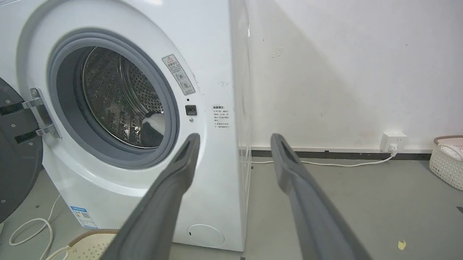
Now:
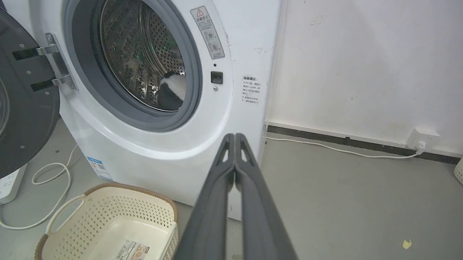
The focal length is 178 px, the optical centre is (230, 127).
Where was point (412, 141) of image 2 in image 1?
[384, 145]
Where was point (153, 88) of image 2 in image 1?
[136, 128]
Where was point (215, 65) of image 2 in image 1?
[188, 99]
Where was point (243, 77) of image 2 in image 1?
[212, 107]
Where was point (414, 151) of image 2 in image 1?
[389, 153]
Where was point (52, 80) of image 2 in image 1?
[36, 131]
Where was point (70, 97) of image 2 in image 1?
[53, 146]
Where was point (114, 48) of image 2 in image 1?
[96, 96]
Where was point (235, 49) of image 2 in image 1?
[202, 85]
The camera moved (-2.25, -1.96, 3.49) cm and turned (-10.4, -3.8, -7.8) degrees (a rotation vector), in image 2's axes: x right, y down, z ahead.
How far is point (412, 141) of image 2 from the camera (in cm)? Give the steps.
Match in image 1: (384, 145)
Lens distortion: too large to triangulate
Estimated depth: about 75.5 cm
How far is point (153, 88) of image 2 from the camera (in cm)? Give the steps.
Match in image 1: (136, 128)
Lens distortion: small
Without the rotation = (136, 128) rotated by (10.4, 3.8, 7.8) degrees = (152, 84)
Disparity in y = 84 - 88 = -4 px, too small to triangulate
Estimated depth: about 60.0 cm
